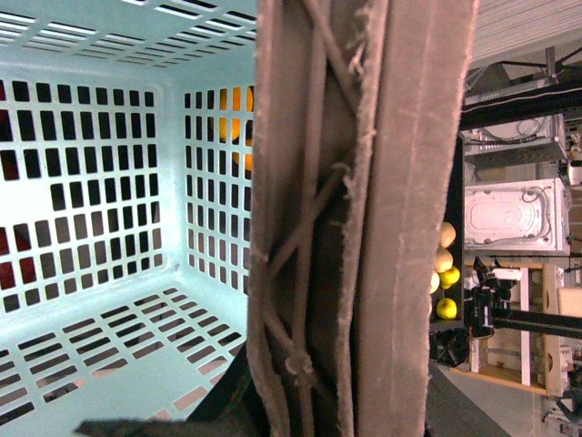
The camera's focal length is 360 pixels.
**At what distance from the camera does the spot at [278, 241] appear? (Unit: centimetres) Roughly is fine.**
Approximately 8 centimetres.

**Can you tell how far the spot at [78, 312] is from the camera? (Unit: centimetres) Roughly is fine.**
Approximately 31 centimetres.

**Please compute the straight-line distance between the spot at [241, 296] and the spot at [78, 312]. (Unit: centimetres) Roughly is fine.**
Approximately 14 centimetres.

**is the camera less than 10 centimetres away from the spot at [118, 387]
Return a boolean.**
False

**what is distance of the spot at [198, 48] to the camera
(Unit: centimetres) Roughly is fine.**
Approximately 24 centimetres.

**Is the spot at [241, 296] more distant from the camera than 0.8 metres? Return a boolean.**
False

